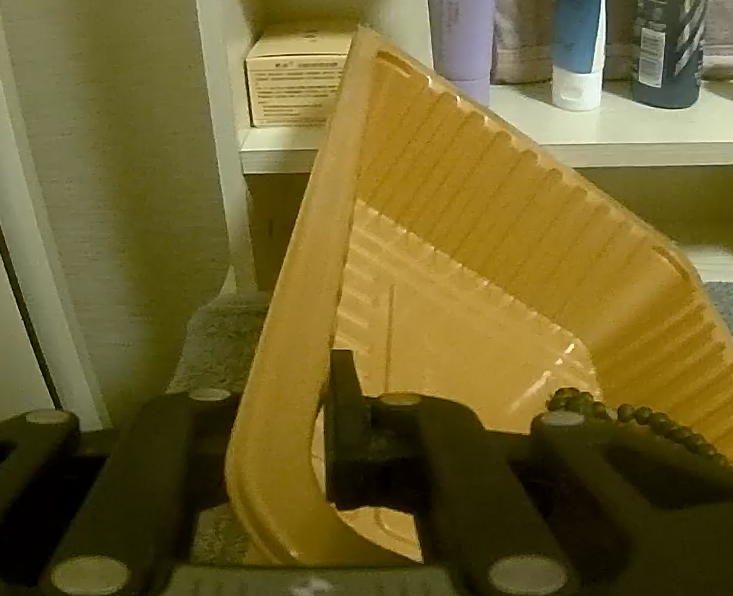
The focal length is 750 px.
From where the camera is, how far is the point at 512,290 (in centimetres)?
34.0

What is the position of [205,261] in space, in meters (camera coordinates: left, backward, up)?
(0.112, -0.510, 0.025)

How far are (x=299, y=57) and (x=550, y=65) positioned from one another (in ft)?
0.483

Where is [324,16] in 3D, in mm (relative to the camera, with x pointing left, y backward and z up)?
(23, -407, 163)

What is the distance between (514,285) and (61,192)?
320 millimetres

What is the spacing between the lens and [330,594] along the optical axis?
0.213 ft

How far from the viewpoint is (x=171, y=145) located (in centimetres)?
46.1

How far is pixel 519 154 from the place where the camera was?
302 millimetres

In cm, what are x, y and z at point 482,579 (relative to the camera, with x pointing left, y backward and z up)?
(-1.1, -6.6, -2.7)

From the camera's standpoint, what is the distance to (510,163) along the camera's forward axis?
0.305m

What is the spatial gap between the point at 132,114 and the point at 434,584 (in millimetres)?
438

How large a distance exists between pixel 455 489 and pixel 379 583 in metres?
0.017

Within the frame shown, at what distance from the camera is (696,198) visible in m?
0.469

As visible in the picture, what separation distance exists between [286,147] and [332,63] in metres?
0.049

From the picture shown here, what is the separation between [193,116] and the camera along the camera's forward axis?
44.9 centimetres

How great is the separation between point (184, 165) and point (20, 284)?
0.145 meters

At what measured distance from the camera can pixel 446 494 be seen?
0.265ft

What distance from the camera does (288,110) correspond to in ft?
1.228
